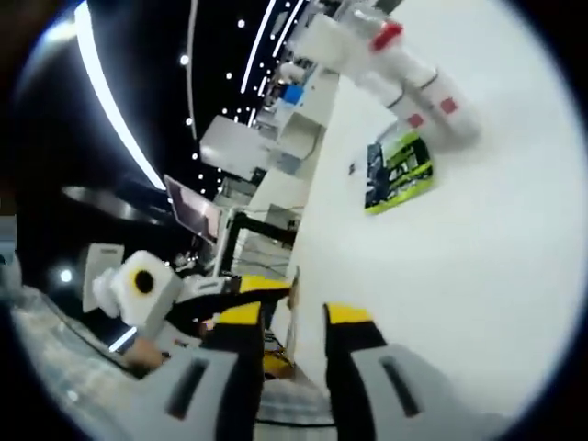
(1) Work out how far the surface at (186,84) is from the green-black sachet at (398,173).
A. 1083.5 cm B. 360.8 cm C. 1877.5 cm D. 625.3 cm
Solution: B. 360.8 cm
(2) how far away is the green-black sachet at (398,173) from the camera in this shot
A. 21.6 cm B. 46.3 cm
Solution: A. 21.6 cm
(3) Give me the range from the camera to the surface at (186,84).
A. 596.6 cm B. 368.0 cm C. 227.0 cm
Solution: C. 227.0 cm
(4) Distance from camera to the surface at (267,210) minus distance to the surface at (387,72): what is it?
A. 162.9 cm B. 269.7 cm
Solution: A. 162.9 cm
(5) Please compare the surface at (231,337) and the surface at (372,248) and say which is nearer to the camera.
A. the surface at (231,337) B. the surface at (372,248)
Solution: A. the surface at (231,337)
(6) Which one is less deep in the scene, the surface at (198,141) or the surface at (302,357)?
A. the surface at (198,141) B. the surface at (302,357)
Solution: B. the surface at (302,357)
